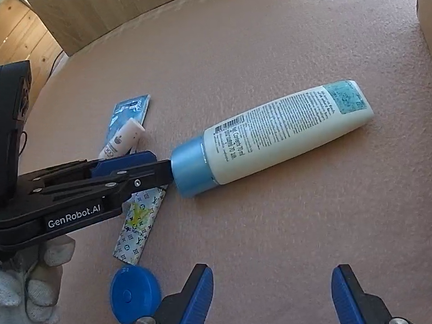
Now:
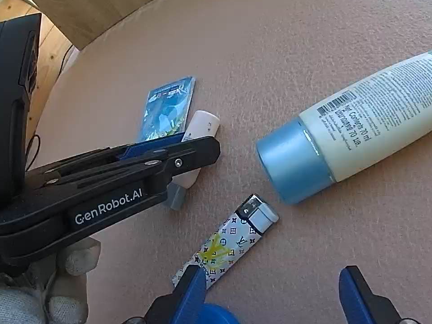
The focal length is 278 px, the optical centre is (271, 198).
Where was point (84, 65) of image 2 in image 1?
[70, 73]
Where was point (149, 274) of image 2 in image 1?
[100, 252]
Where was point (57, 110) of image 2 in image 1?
[44, 110]
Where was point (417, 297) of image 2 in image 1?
[288, 281]
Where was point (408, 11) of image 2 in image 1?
[329, 42]
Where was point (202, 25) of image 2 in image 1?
[166, 49]
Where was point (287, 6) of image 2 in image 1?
[232, 37]
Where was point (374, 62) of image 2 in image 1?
[285, 89]
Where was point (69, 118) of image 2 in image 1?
[53, 119]
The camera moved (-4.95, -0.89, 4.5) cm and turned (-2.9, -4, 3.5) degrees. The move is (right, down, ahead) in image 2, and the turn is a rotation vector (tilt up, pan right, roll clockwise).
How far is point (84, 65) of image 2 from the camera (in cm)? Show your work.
Match in image 1: (70, 73)
Lens distortion: too large to triangulate
Depth by eye ≈ 38.9 cm
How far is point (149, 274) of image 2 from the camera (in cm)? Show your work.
Match in image 1: (100, 252)
Lens distortion: too large to triangulate
Depth by eye ≈ 19.1 cm
